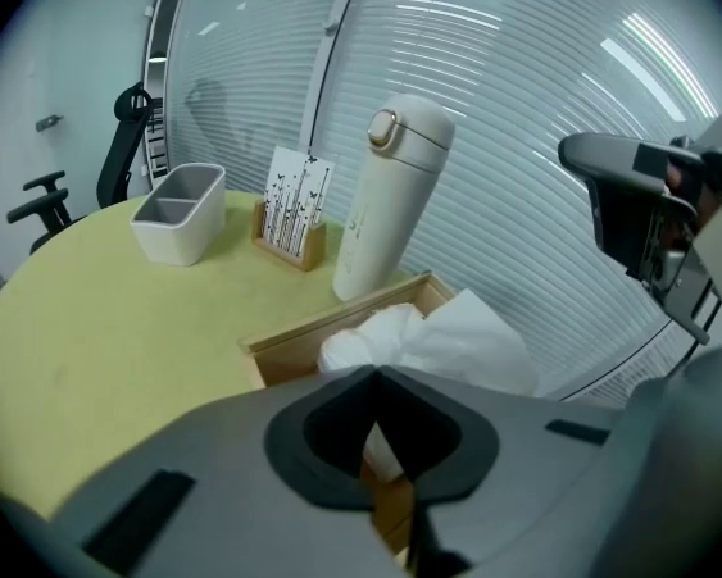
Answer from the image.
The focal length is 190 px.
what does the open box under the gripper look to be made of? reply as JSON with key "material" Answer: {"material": "wood"}
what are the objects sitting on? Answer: a yellow-green tabletop
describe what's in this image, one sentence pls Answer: A gripper reaches toward an open box with crumpled white material in it, next to a white flask, a small stand holding patterned cards and a two-compartment holder, with window blinds behind.
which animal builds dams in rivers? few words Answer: the beaver
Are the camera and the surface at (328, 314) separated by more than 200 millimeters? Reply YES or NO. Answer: NO
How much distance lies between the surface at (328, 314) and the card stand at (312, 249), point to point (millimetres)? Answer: 126
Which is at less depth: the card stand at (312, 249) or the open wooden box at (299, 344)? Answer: open wooden box
